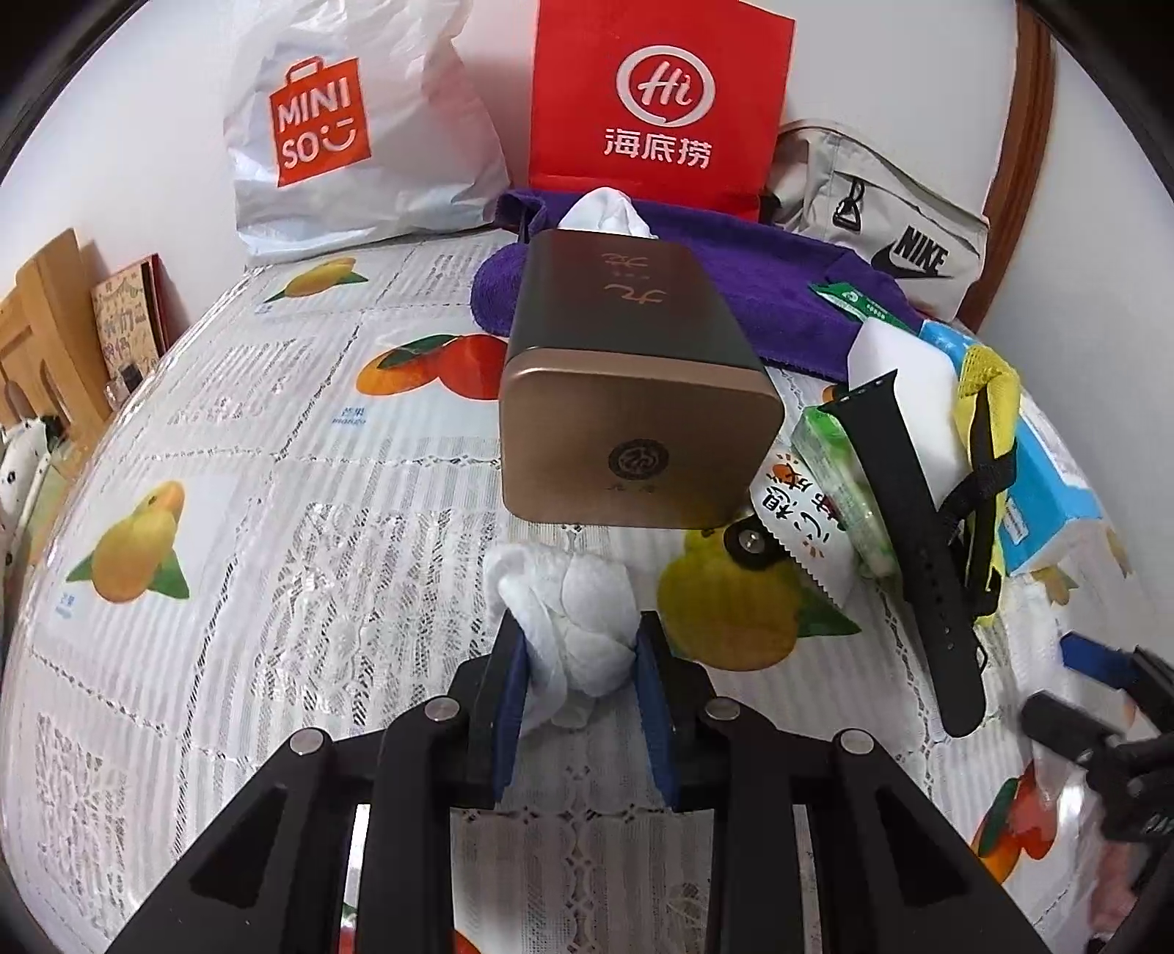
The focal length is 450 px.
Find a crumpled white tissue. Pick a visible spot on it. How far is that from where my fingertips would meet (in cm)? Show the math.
Where the fingertips would meet: pixel (579, 627), depth ≈ 13.1 cm
Crumpled white tissue: pixel (580, 595), depth ≈ 11.3 cm
Forward = object depth - fingertip depth = 11.3 - 13.1 = -1.8 cm
Right of the fingertips ≈ 0.0 cm
Down from the fingertips ≈ -1.3 cm
Straight-line distance = sqrt(forward^2 + right^2 + down^2) = sqrt((-1.8)^2 + 0.0^2 + (-1.3)^2) = 2.2 cm
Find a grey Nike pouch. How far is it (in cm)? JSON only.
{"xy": [896, 228], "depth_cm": 32.5}
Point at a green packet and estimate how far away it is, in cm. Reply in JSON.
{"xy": [844, 478], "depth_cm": 15.3}
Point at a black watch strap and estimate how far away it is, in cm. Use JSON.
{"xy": [910, 514], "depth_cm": 12.2}
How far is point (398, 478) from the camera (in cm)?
15.9
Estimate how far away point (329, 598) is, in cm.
12.6
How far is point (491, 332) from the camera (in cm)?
22.0
